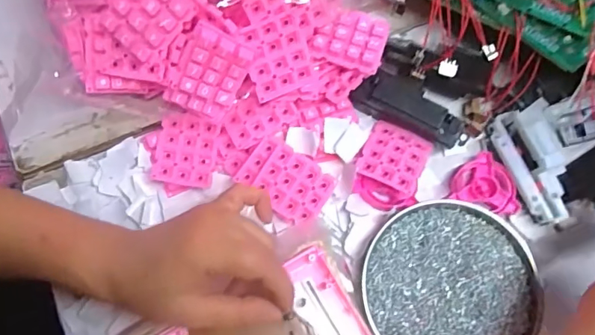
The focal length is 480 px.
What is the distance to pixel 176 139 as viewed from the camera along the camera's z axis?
0.395m

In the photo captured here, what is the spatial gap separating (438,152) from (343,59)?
0.383ft

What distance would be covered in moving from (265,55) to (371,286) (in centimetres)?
20.0

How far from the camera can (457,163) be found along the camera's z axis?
1.395 feet

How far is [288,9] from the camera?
36.6cm

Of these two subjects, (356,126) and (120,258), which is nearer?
(120,258)

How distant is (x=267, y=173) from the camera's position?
0.387 m

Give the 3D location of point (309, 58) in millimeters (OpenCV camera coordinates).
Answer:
(8, -86, 384)

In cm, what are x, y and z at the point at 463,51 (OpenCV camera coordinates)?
(13.6, -9.6, 41.4)

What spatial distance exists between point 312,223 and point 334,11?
0.171 meters

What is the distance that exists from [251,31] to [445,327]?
0.266m

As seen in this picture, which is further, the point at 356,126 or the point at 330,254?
the point at 356,126

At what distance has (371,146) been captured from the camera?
1.331 feet

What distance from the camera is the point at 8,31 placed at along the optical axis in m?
0.426

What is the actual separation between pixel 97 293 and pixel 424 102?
0.963 feet

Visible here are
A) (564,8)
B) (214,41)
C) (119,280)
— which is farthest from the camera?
(564,8)

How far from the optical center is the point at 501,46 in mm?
397

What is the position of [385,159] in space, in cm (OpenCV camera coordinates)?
(7.1, -0.6, 39.8)

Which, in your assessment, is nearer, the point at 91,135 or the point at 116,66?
the point at 116,66

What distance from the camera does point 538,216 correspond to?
1.316 ft

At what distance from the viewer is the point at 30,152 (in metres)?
0.389

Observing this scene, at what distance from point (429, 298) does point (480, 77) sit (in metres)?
0.189

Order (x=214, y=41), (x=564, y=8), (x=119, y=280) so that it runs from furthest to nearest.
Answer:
(x=564, y=8), (x=214, y=41), (x=119, y=280)
